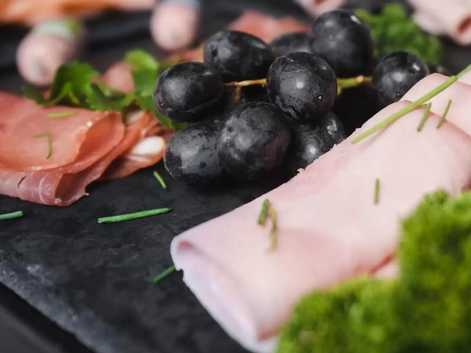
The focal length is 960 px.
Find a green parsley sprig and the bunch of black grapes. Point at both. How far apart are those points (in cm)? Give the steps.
Green parsley sprig: pixel (97, 92), depth ≈ 40.5 cm
Bunch of black grapes: pixel (273, 98), depth ≈ 35.8 cm
Difference in the image plane ≈ 7.4 cm
Depth difference = 40.5 - 35.8 = 4.7 cm
Straight-line distance = √(difference in the image plane² + depth difference²) = √(7.4² + 4.7²) = 8.8 cm
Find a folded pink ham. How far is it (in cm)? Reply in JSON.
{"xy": [410, 163], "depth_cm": 31.7}
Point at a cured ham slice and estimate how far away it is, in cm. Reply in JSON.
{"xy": [321, 224], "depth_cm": 31.1}
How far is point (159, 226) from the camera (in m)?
0.359
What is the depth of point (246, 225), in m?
0.313
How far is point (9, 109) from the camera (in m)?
0.418
